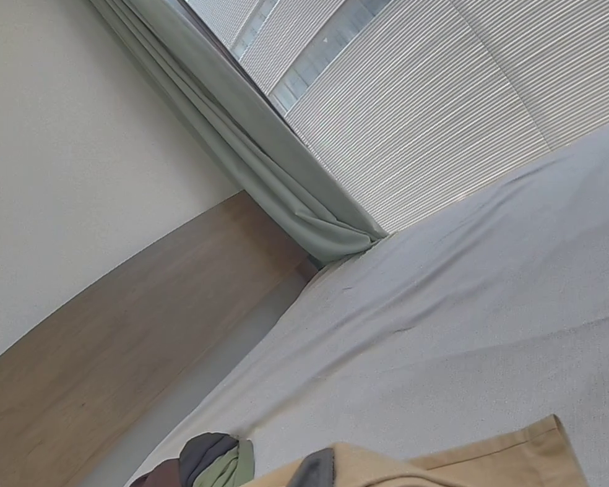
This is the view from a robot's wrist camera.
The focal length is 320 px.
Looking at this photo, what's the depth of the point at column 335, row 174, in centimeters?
122.6 cm
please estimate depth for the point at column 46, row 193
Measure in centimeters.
94.1 cm
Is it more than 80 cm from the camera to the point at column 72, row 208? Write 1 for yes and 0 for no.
1
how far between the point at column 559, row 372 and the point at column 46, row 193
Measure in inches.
53.0 in
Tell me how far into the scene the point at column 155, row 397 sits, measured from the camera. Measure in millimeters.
830 mm
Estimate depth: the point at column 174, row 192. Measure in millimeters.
1212 mm
